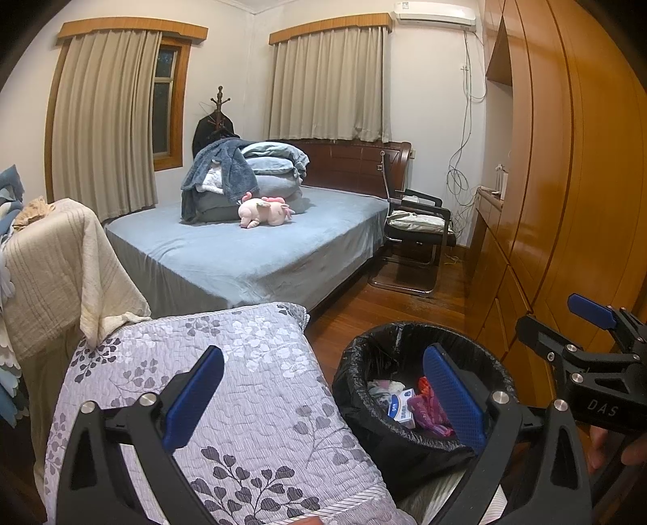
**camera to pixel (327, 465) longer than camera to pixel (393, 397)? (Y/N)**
N

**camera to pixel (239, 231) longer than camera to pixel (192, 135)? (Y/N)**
N

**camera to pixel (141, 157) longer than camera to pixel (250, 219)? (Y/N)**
Y

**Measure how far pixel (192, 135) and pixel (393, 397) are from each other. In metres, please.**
3.15 m

